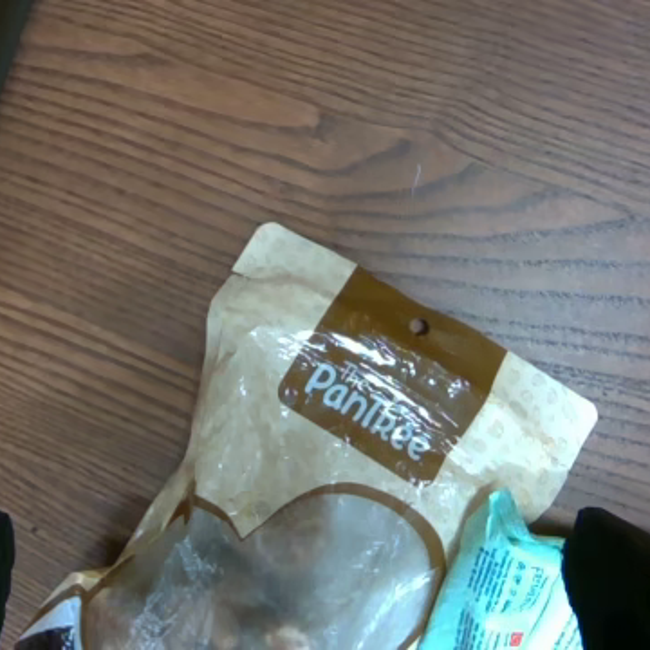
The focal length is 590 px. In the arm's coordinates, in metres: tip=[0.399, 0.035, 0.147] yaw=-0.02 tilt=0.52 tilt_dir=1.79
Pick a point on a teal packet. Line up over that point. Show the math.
Teal packet: pixel (502, 607)
Going straight down, the gripper lands at: (324, 430)
Offset right in the image: about 0.063 m
Offset up in the image: about -0.060 m
Image right, in the arm's axes = (cos(yaw), sin(yaw)) = (cos(-0.02), sin(-0.02)) = (1.000, -0.020)
Image up, in the arm's axes = (-sin(yaw), cos(yaw)) = (0.020, 1.000)
Move = offset right * image right + offset up * image up = 0.063 * (1.000, -0.020) + (-0.060) * (0.020, 1.000) = (0.062, -0.061) m
Target = tip + move = (0.399, 0.035) + (0.062, -0.061) = (0.461, -0.026) m
Length of the move = sqrt(0.062^2 + (-0.061)^2) = 0.087 m
Lined up to begin with (within 0.02 m)? 0.087 >= 0.02, so no
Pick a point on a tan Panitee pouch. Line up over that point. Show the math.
Tan Panitee pouch: pixel (374, 416)
Going straight down, the gripper lands at: (324, 430)
Offset right in the image: about 0.019 m
Offset up in the image: about 0.005 m
Image right, in the arm's axes = (cos(yaw), sin(yaw)) = (cos(-0.02), sin(-0.02)) = (1.000, -0.020)
Image up, in the arm's axes = (-sin(yaw), cos(yaw)) = (0.020, 1.000)
Move = offset right * image right + offset up * image up = 0.019 * (1.000, -0.020) + 0.005 * (0.020, 1.000) = (0.019, 0.005) m
Target = tip + move = (0.399, 0.035) + (0.019, 0.005) = (0.418, 0.040) m
Length of the move = sqrt(0.019^2 + 0.005^2) = 0.01965 m
Lined up to begin with (within 0.02 m)? 0.01965 < 0.02, so yes
